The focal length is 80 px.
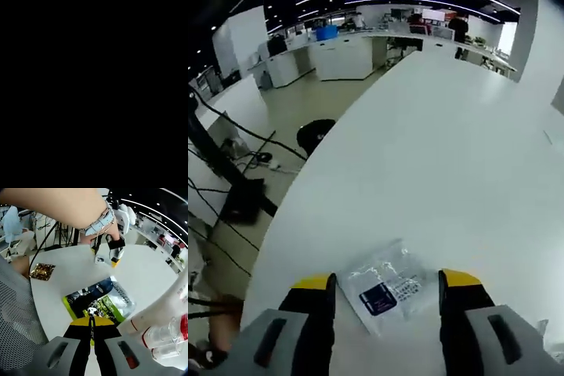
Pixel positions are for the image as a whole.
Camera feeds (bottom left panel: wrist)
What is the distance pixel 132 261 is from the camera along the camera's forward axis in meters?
0.363

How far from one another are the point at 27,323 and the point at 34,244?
179.5 centimetres

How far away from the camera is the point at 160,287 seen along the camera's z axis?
0.984 ft

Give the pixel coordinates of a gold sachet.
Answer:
(42, 271)

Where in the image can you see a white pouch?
(178, 297)

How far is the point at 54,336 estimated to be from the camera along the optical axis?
0.382 ft

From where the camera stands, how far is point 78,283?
0.206 metres

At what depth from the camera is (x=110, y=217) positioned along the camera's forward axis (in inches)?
3.61

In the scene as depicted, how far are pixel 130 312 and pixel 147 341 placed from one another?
0.402 ft

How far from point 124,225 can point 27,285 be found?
0.268m

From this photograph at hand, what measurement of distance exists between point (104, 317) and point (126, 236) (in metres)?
2.715

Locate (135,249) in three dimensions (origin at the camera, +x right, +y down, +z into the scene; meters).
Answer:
(0.300, -0.230, 0.508)

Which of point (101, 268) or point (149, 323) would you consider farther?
point (101, 268)

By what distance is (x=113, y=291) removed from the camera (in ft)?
0.692

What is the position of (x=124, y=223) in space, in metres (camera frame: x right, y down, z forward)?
(0.066, -0.123, 0.135)

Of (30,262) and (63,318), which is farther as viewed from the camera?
(30,262)

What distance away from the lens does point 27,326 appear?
0.105m

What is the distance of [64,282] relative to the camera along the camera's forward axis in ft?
0.652

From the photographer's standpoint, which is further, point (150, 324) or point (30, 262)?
point (30, 262)
